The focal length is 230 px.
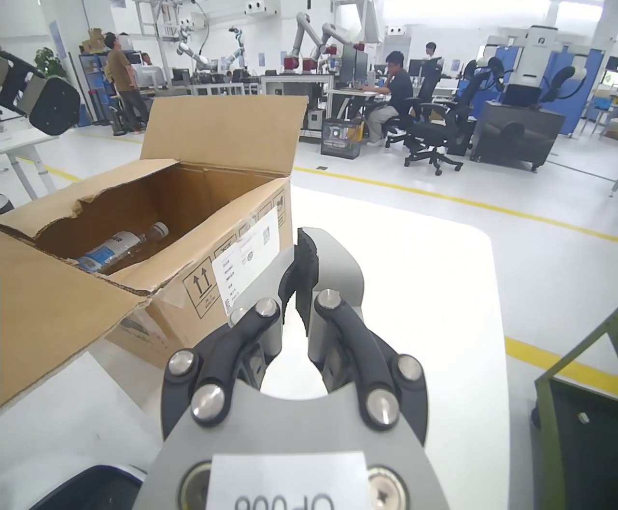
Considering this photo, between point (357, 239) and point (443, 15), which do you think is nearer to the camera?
point (357, 239)

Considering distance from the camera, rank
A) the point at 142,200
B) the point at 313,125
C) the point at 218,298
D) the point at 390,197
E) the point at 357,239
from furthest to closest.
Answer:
1. the point at 313,125
2. the point at 390,197
3. the point at 357,239
4. the point at 142,200
5. the point at 218,298

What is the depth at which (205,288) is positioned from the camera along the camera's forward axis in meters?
0.209

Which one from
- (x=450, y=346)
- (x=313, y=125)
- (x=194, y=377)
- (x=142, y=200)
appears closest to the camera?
(x=194, y=377)

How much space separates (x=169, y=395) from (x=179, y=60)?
6.969 m

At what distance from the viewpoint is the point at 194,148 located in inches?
13.92

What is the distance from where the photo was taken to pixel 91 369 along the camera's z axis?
0.935 metres

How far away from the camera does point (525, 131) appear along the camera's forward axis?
2.323 m

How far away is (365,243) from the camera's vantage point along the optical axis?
0.464 meters

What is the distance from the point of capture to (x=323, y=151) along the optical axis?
303.4 cm

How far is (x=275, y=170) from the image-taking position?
0.301 m

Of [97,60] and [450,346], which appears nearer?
[450,346]

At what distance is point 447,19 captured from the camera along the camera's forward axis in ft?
13.541

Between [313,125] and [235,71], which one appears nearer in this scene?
[313,125]

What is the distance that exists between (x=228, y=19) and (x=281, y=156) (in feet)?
22.713

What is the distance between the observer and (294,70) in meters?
3.296

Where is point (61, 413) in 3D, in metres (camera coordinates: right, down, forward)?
(-0.878, 0.617, 0.792)

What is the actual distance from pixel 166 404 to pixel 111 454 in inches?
42.29

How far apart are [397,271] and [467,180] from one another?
2.571 metres

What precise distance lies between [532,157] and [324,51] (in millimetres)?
2942

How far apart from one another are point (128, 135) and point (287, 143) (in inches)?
215.12

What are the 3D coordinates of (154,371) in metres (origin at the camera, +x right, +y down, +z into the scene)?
(-0.167, 0.144, 0.266)

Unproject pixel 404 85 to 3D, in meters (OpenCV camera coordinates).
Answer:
(1.307, -1.992, 2.722)
